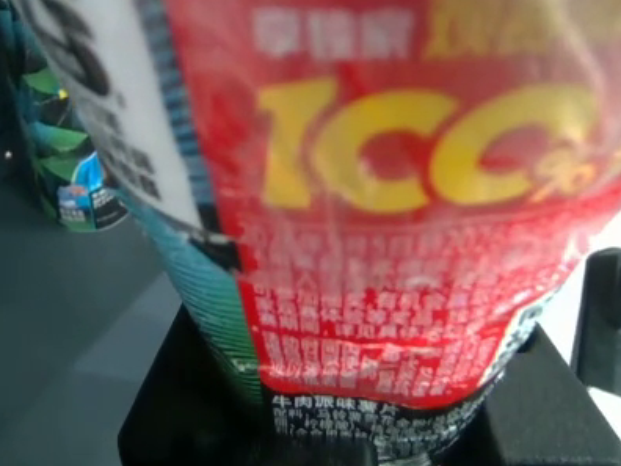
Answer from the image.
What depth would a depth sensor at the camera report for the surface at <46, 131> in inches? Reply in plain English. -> Seen from the camera, the surface at <46, 131> lies at a depth of 12.0 inches.
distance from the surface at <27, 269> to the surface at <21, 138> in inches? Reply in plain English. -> The straight-line distance between the surface at <27, 269> and the surface at <21, 138> is 4.3 inches.
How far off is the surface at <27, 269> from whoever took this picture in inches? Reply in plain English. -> The distance from the camera to the surface at <27, 269> is 13.7 inches.
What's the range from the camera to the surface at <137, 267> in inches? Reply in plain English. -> The surface at <137, 267> appears at a camera distance of 14.5 inches.
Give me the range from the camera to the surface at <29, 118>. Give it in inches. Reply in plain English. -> The surface at <29, 118> sits 11.9 inches from the camera.
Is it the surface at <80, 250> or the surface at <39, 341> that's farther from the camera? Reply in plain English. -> Looking at the surface at <80, 250> and the surface at <39, 341>, the one further back is the surface at <80, 250>.
